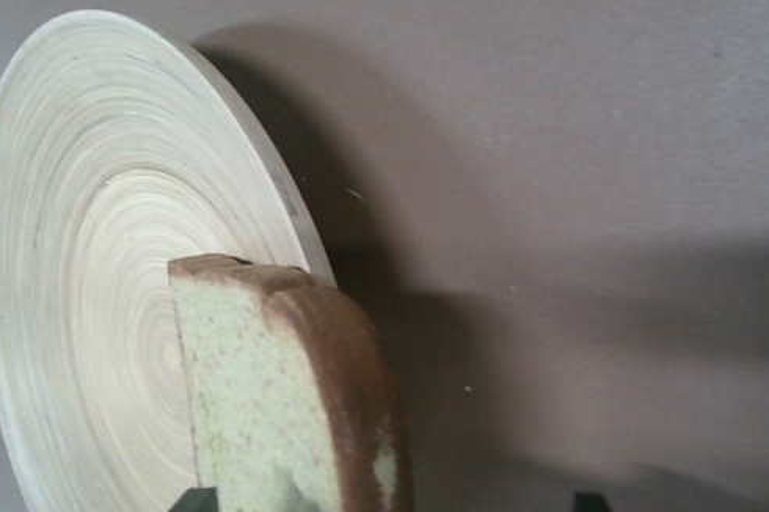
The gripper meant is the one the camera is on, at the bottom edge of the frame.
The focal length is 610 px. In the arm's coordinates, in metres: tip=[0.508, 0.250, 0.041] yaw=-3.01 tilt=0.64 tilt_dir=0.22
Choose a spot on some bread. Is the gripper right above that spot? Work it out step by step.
Bread: at (289, 442)
Going straight down, the gripper lands at: (401, 509)
Error right in the picture: about -0.017 m
Error up in the picture: about 0.023 m
Picture right, in the arm's axes = (cos(yaw), sin(yaw)) = (cos(-3.01), sin(-3.01)) = (-0.991, -0.131)
Picture up, in the arm's axes = (-sin(yaw), cos(yaw)) = (0.131, -0.991)
Move = error right * picture right + error up * picture up = -0.017 * (-0.991, -0.131) + 0.023 * (0.131, -0.991) = (0.020, -0.021) m
Goal = tip + move = (0.508, 0.250) + (0.020, -0.021) = (0.528, 0.229) m
Length of the move = sqrt(0.020^2 + (-0.021)^2) = 0.029 m
Lined up (within 0.02 m)? 0.029 >= 0.02, so no
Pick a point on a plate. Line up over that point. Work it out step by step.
Plate: at (91, 223)
Going straight down, the gripper lands at: (401, 509)
Error right in the picture: about -0.219 m
Error up in the picture: about 0.069 m
Picture right, in the arm's axes = (cos(yaw), sin(yaw)) = (cos(-3.01), sin(-3.01)) = (-0.991, -0.131)
Picture up, in the arm's axes = (-sin(yaw), cos(yaw)) = (0.131, -0.991)
Move = error right * picture right + error up * picture up = -0.219 * (-0.991, -0.131) + 0.069 * (0.131, -0.991) = (0.226, -0.040) m
Goal = tip + move = (0.508, 0.250) + (0.226, -0.040) = (0.734, 0.210) m
Length of the move = sqrt(0.226^2 + (-0.040)^2) = 0.230 m
Already lined up (within 0.02 m)? 0.230 >= 0.02, so no
